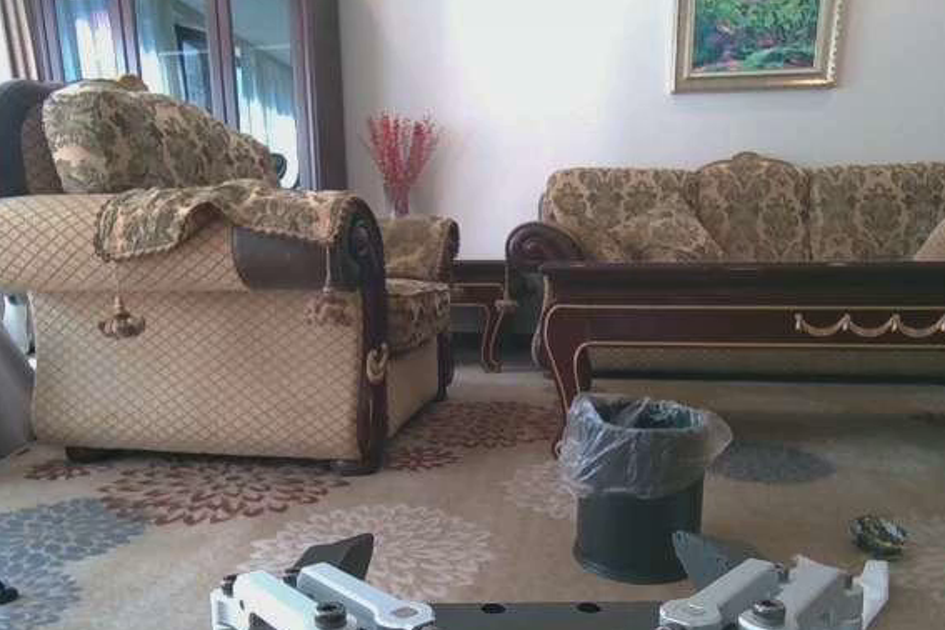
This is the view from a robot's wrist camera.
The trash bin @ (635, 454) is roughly 9.8 inches across.
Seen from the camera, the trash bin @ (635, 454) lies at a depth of 41.3 inches.
